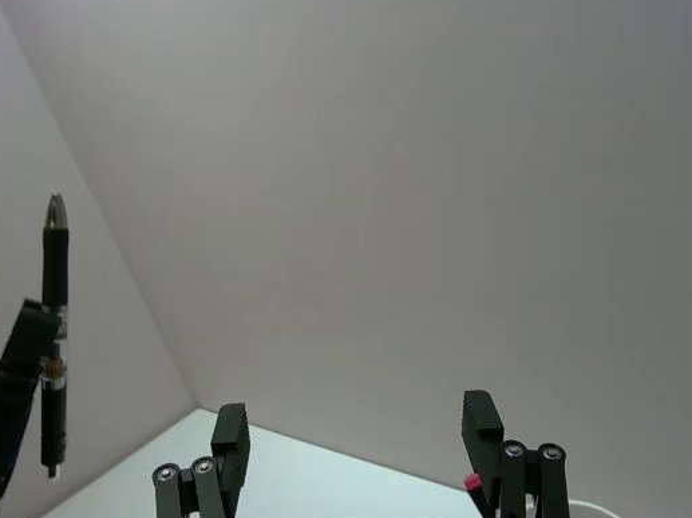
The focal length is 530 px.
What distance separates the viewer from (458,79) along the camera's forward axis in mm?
325

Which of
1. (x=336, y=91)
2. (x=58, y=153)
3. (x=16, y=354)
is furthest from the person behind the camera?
(x=58, y=153)

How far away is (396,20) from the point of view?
1.093ft

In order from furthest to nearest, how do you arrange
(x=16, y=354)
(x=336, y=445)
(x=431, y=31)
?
(x=336, y=445), (x=431, y=31), (x=16, y=354)

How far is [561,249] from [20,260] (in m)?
0.687

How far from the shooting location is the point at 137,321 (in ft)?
2.712

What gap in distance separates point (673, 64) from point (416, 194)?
0.593 ft

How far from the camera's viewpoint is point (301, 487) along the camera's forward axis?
60.9 cm

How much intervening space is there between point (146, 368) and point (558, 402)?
2.169ft

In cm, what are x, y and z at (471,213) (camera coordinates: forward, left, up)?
(36.3, -8.6, 3.1)

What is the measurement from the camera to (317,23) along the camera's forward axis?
37.6 centimetres

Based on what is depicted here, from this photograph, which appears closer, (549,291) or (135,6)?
(549,291)

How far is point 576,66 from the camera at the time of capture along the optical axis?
27.6 cm

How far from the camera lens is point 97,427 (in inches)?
31.28

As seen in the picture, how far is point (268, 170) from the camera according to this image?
0.497 m

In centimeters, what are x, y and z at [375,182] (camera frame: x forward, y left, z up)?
(41.1, -2.3, 5.9)

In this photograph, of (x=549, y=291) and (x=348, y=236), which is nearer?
(x=549, y=291)

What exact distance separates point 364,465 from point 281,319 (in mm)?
192

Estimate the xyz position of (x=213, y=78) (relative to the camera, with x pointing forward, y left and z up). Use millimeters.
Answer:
(492, 124, 170)

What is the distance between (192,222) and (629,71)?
49.9cm

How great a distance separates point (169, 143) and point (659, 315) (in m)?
0.506

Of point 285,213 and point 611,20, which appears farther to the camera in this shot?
point 285,213

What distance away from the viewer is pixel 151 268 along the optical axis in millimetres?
776
